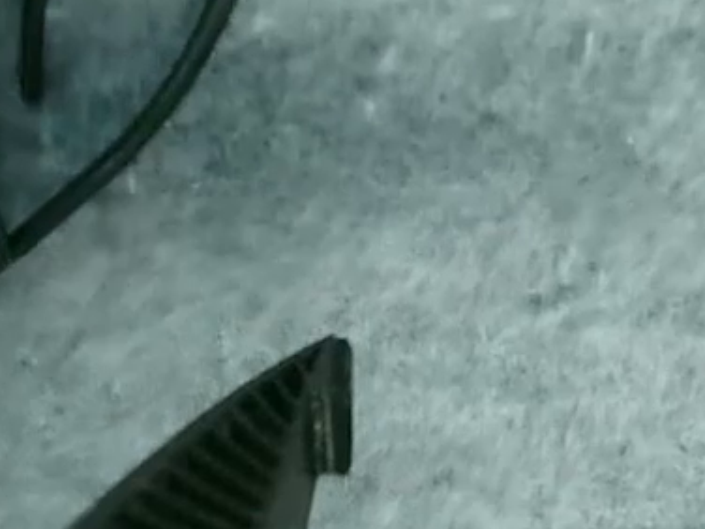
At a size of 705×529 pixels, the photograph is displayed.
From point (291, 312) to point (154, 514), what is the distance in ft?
0.26

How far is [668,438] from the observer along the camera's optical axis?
0.563 feet

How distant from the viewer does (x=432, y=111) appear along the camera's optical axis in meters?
0.16

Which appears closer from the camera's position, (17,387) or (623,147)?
(623,147)

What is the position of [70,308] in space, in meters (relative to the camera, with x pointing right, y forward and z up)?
(-0.056, 0.177, -0.009)

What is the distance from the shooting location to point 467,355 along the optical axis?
171 millimetres

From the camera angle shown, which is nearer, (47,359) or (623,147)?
(623,147)

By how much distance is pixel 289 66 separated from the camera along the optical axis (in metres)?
0.16

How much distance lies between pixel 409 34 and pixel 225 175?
4.5cm

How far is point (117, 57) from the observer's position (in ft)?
0.54

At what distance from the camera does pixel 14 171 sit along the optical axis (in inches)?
6.74

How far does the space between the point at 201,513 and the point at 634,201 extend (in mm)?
103

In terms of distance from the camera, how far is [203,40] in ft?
0.53

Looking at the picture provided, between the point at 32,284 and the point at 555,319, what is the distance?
0.10 meters

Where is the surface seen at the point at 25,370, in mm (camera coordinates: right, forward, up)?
(-66, 181, -21)

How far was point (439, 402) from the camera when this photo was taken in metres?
0.17

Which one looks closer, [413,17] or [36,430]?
[413,17]

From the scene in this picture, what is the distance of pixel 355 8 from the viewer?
15.8cm

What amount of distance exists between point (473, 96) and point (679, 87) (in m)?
0.04

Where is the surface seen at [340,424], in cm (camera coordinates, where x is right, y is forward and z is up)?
(-0.2, 12.4, -2.3)

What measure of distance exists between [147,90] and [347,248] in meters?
0.05
